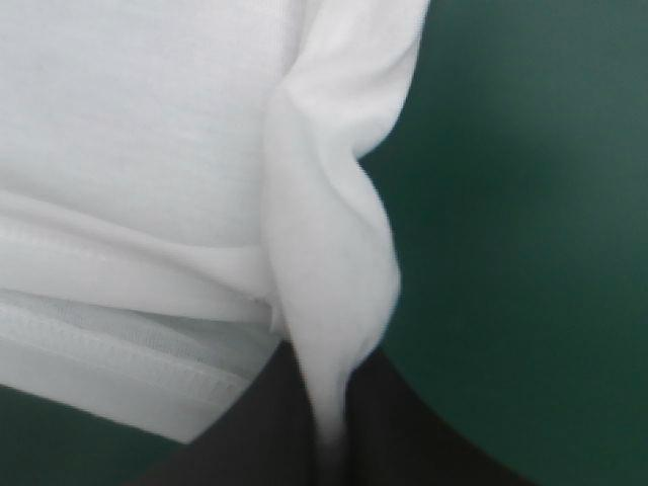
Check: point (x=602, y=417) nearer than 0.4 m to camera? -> yes
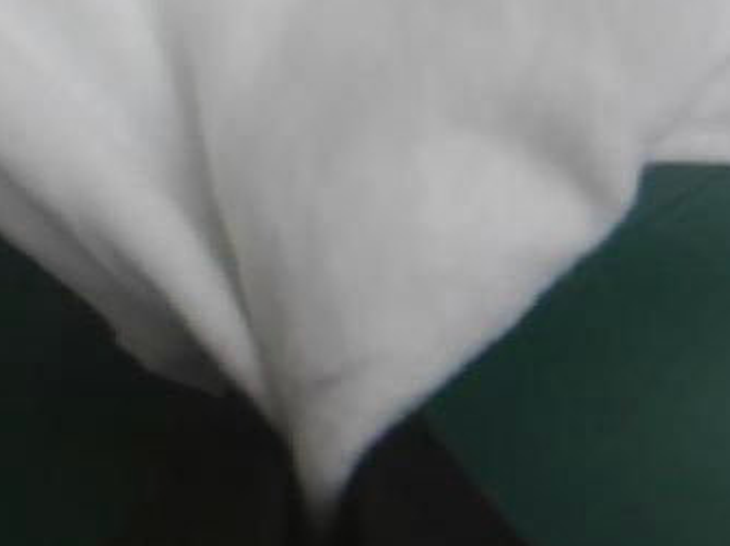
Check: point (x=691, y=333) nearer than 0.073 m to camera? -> no
